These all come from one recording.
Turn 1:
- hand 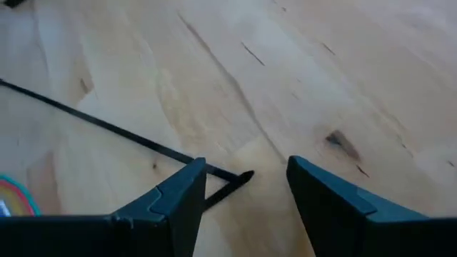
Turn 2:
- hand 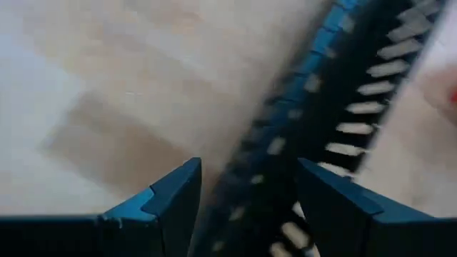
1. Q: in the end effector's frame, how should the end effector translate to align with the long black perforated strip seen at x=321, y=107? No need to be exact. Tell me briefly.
Shift 5 centimetres right and 2 centimetres up.
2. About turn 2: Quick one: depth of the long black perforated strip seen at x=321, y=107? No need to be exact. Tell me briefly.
Roughly 14 centimetres from the viewpoint.
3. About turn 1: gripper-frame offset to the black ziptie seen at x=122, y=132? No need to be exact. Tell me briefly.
Estimate: 8 centimetres left, 0 centimetres up and 5 centimetres forward.
